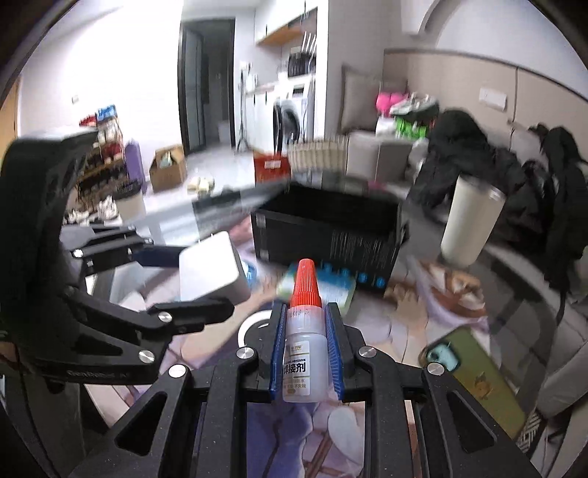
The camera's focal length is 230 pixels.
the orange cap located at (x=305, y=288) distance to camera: 121 mm
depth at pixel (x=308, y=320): 108 mm
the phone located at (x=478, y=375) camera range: 149 mm
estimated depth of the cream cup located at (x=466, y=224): 262 mm
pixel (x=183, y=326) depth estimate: 107 mm
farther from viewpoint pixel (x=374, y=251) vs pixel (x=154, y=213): pixel (x=154, y=213)
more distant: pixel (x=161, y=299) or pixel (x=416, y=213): pixel (x=416, y=213)
